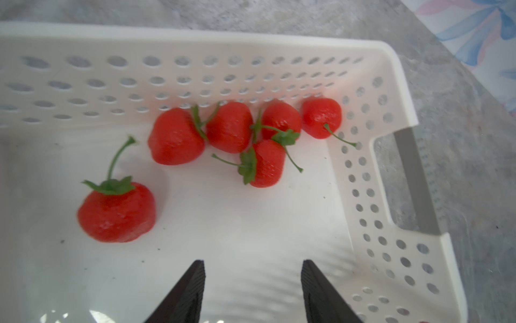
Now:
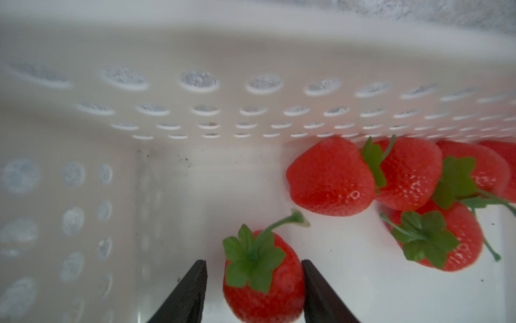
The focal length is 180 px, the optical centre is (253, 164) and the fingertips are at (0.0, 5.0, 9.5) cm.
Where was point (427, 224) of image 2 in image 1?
[246, 157]
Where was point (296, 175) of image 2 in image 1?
[152, 140]
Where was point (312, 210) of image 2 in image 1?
[166, 163]
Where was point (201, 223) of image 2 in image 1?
[76, 191]
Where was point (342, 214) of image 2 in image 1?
[185, 161]
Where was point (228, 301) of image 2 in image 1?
[81, 224]
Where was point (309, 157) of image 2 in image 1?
[155, 125]
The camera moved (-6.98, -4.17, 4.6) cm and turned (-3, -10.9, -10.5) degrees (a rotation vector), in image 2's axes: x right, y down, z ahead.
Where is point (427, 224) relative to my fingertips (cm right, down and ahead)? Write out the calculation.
Same point in image 1: (246, 157)
Lens distortion: small
Without the rotation = (246, 157) rotated by (3, 10.9, 10.5) degrees = (283, 149)
Shift in x = 283 - 427 = -144 px
Pixels from centre = 283 - 253 = 30 px
Depth = (focal length · move right - pixels from centre · move ahead) / shift = (180 · (-6.98) - 30 · 4.6) / (-144) = (-1256.4 - 138) / (-144) = -1394.4 / (-144) = 9.7 cm
Right of the camera ≈ 9.4 cm
Down from the camera ≈ 3.0 cm
Offset = (right, down, depth) - fingertips = (9.4, 3.0, 9.7) - (0.0, 5.0, 9.5) = (9.4, -2.0, 0.2) cm
Between the fingers? no
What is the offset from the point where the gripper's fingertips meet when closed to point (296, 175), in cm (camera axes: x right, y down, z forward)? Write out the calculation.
Same point in image 1: (152, 140)
Lens distortion: small
Without the rotation = (152, 140) rotated by (3, 10.9, 10.5) degrees = (198, 119)
Shift in x = 198 - 296 = -98 px
Pixels from centre = 198 - 253 = -55 px
Depth = (focal length · move right - pixels from centre · move ahead) / shift = (180 · (-6.98) - (-55) · 4.6) / (-98) = (-1256.4 - (-253)) / (-98) = -1003.4 / (-98) = 10.2 cm
Right of the camera = (x - centre x) · depth / focal length = (296 - 253) · 10.2 / 180 = 2.4 cm
Down from the camera = (y - centre y) · depth / focal length = (175 - 164) · 10.2 / 180 = 0.6 cm
Offset = (right, down, depth) - fingertips = (2.4, 0.6, 10.2) - (0.0, 5.0, 9.5) = (2.4, -4.4, 0.7) cm
Between the fingers? no
